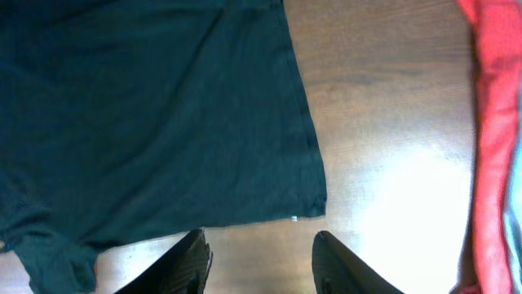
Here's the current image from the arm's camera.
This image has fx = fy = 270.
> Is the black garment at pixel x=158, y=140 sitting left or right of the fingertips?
left
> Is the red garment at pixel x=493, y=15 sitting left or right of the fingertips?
right
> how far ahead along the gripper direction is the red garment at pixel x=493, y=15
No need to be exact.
9 in
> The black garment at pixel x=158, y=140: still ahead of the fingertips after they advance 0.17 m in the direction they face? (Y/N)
Y
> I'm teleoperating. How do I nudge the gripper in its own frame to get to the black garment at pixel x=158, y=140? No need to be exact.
left by 5 in, down by 3 in, forward by 10 in
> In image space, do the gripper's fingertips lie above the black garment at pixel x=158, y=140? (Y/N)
N
